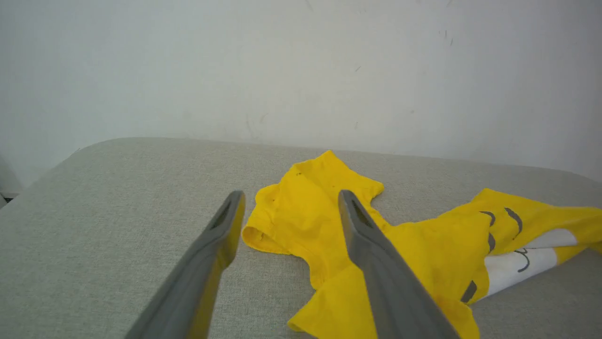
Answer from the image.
ok so point column 439, row 253 and point column 372, row 124, which one is further away from the camera in this shot
Answer in a sentence.
For point column 439, row 253 versus point column 372, row 124, the deeper object is point column 372, row 124.

How far apart, point to point, are point column 496, row 140 and point column 476, row 47 in centimetres? Answer in a sentence.
The distance of point column 496, row 140 from point column 476, row 47 is about 27.0 centimetres.

I wonder if point column 288, row 32 is further away from the camera than point column 524, row 292. Reply YES or NO.
YES

Estimate the camera's range to point column 322, row 278. Report lengths in centimetres. Answer in a sentence.
The scene depth at point column 322, row 278 is 20.5 centimetres.

Which would the camera see as farther away: point column 476, row 47 or point column 496, row 140? Answer in a sentence.
Out of point column 476, row 47 and point column 496, row 140, the one further from the camera is point column 496, row 140.

What is the direct line distance between point column 372, row 124 and point column 322, row 278 in centimetres? Answer in a sentence.
The direct distance between point column 372, row 124 and point column 322, row 278 works out to 44.6 centimetres.

